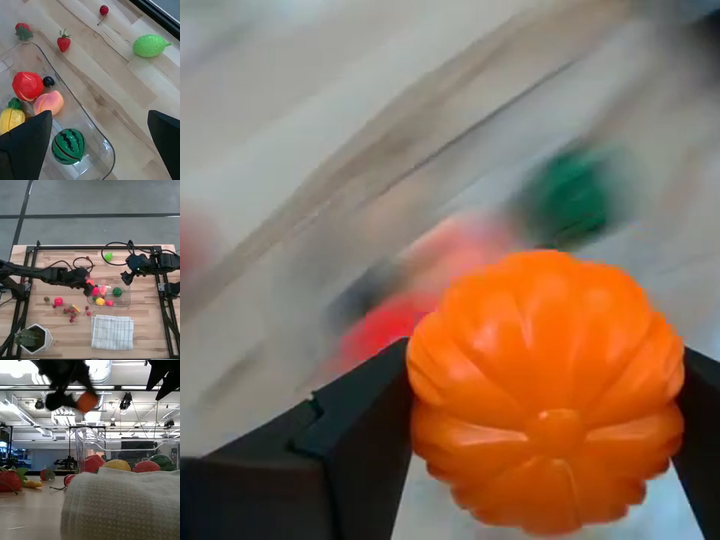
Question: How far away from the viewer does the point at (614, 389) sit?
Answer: 7.5 centimeters.

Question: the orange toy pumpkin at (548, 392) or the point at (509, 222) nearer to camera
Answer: The orange toy pumpkin at (548, 392).

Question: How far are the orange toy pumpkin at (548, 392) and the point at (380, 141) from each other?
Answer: 26.3 centimeters.

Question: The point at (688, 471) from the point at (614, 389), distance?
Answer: 2.8 centimeters.

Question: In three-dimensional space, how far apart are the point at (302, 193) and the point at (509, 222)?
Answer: 13.0 centimeters.

